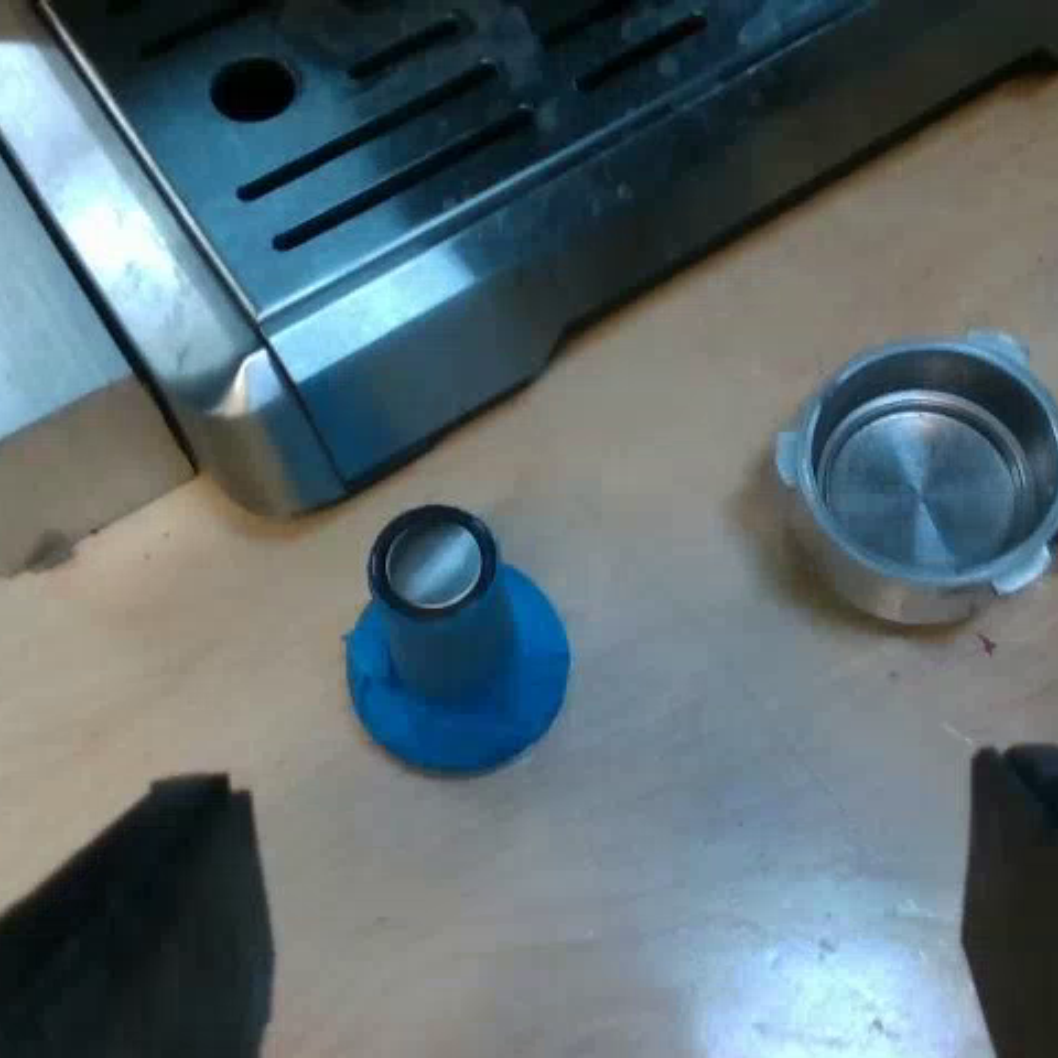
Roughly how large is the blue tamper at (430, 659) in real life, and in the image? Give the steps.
True size: about 4.9 cm
Endpoints: (362, 719), (525, 578)
Apparent size = sqrt((525 - 362)^2 + (719 - 578)^2) = 216 px
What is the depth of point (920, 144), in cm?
37.2
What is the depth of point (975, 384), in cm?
30.3
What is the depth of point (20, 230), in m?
0.298
